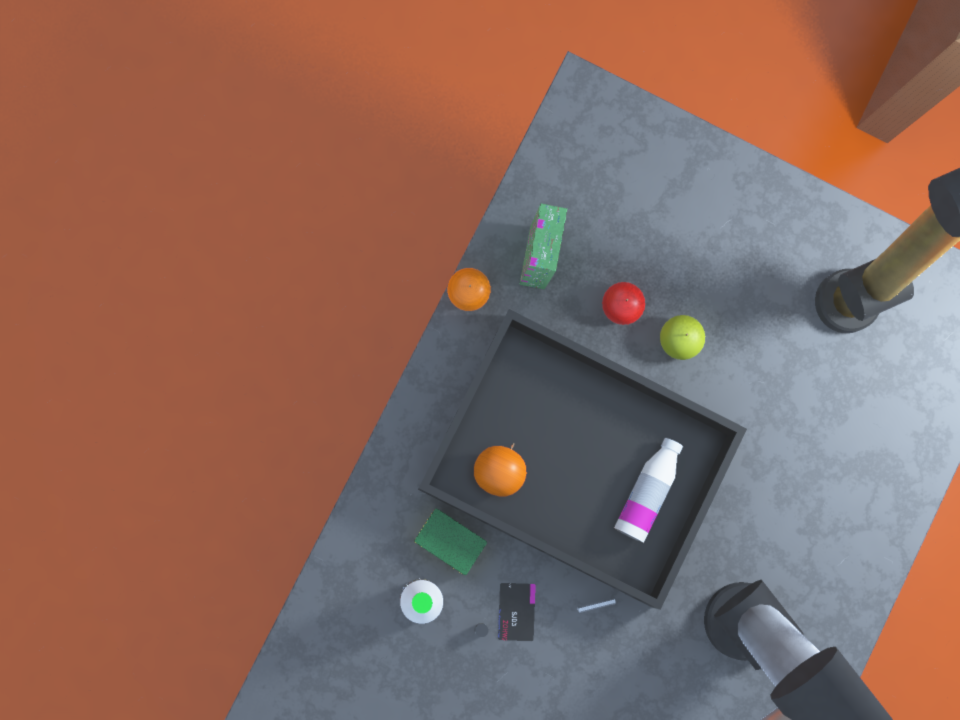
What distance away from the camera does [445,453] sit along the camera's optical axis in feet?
8.225

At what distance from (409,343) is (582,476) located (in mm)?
784

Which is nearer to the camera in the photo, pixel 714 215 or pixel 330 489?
pixel 714 215

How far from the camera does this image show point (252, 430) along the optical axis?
317.6cm

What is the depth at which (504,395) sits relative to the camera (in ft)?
8.272

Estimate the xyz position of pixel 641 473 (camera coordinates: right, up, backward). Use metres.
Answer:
(0.245, -0.172, -2.490)

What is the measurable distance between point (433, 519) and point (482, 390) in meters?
0.213

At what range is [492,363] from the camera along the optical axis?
252.6 centimetres

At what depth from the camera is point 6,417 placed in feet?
10.346

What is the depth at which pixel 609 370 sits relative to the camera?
8.150 ft

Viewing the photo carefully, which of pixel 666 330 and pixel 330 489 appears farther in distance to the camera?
pixel 330 489

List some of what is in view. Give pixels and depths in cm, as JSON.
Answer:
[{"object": "card", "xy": [516, 612], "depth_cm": 248.9}]

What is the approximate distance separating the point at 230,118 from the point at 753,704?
154.1 centimetres

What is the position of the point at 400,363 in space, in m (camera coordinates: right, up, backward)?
(-0.155, -0.007, -3.205)

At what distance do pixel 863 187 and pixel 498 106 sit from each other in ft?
2.457

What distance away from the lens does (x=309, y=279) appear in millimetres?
3213

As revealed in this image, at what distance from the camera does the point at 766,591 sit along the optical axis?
236.9cm
